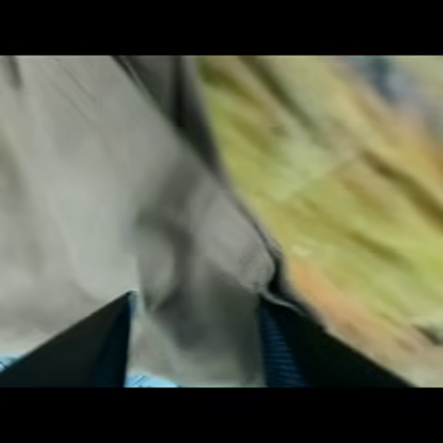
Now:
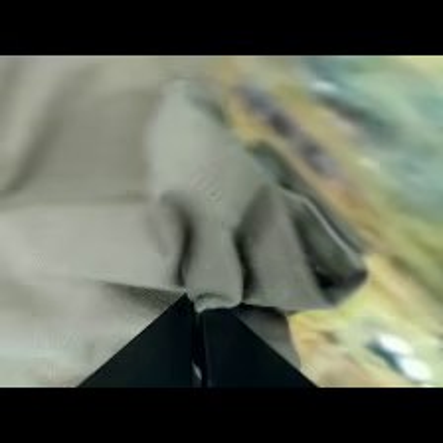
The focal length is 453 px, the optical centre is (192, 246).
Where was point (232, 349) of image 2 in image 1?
on the gripper
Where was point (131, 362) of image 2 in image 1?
on the gripper
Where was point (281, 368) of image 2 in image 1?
on the gripper
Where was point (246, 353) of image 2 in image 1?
on the gripper
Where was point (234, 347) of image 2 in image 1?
on the gripper
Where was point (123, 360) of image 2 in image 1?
on the gripper
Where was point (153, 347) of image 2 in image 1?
on the gripper
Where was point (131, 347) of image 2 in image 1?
on the gripper
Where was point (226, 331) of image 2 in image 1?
on the gripper
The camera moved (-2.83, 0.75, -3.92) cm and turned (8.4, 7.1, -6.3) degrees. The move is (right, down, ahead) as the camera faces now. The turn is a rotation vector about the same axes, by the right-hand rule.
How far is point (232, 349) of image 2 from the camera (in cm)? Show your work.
Match in image 1: it moves with the camera, so can't triangulate
Estimated depth ≈ 14.2 cm
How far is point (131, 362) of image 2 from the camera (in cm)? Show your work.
Match in image 1: it moves with the camera, so can't triangulate
Estimated depth ≈ 13.1 cm
